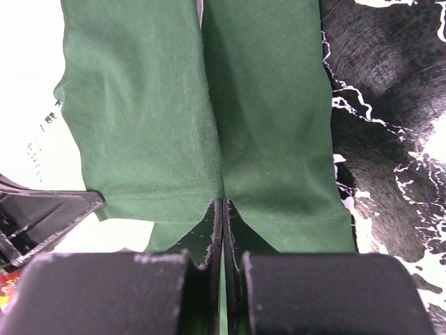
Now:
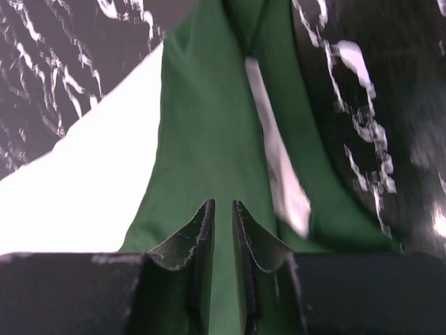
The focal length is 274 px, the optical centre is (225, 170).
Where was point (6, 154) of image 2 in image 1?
out of view
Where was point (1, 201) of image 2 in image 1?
out of view
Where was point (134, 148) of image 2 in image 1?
out of view
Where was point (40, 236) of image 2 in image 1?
[19, 132]
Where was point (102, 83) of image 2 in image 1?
out of view
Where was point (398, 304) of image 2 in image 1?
on the gripper
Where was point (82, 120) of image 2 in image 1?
out of view
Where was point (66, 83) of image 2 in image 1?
out of view
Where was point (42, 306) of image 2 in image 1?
on the gripper
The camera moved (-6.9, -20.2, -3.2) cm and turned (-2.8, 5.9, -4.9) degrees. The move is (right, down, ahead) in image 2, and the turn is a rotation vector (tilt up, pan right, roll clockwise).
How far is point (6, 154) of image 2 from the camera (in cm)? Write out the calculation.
Match in image 1: out of view, so can't triangulate
Estimated depth ≈ 38.3 cm
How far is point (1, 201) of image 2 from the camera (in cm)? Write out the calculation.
Match in image 1: out of view, so can't triangulate
Estimated depth ≈ 43.7 cm
